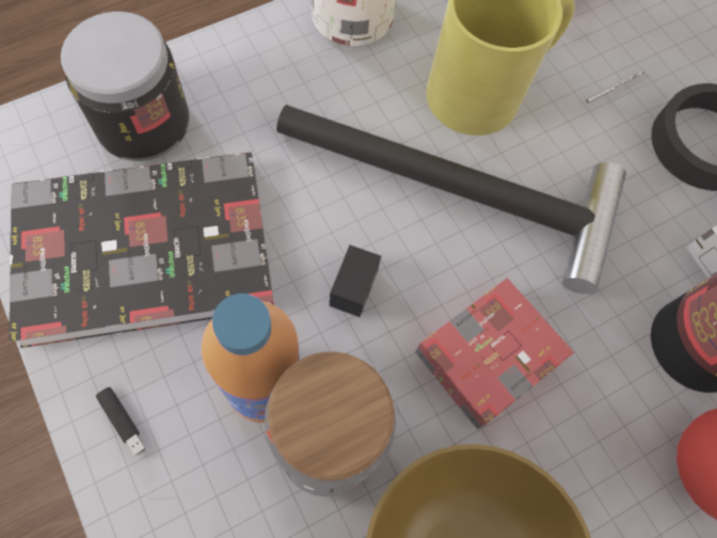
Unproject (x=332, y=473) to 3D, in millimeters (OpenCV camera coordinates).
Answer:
(-13, 102, 322)

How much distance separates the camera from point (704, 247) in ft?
1.72

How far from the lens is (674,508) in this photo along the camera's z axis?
0.47 m

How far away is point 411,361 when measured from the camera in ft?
1.62

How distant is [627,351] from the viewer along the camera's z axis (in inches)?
19.98

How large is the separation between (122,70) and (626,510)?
47.9 cm

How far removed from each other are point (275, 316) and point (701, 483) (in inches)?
11.75

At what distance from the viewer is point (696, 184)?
0.56 metres

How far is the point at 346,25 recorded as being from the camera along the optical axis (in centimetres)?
57.0

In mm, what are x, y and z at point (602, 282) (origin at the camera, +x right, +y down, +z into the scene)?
(196, 11, 528)

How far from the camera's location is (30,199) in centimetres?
50.1

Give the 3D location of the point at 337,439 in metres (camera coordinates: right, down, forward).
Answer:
(-0.011, 0.087, 0.328)

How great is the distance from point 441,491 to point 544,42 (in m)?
0.33

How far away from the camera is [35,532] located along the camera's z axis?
1.03 metres

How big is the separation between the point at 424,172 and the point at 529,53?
0.389ft

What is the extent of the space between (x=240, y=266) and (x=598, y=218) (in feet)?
0.93

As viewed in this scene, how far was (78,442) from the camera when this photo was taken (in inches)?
17.93
